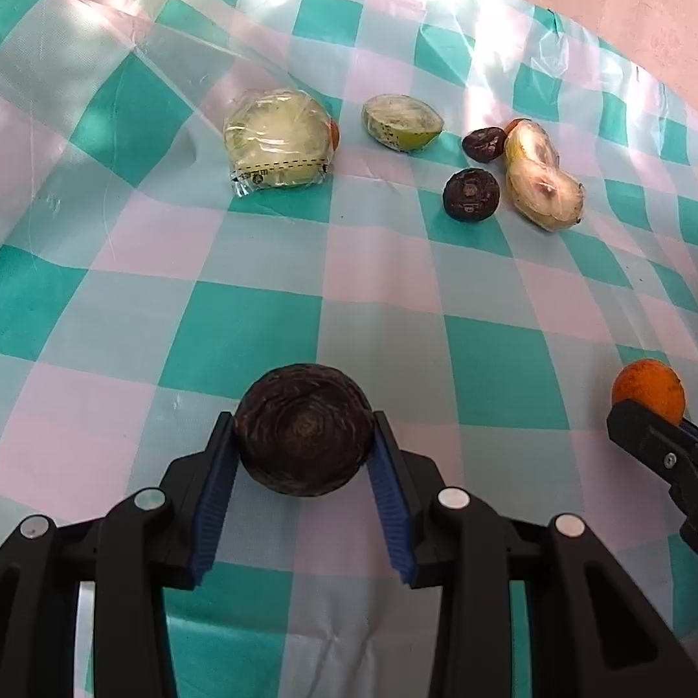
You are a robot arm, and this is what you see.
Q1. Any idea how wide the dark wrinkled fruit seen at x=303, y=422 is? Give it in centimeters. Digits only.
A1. 3.8

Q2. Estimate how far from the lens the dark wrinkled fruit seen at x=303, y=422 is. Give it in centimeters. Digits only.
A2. 10.4

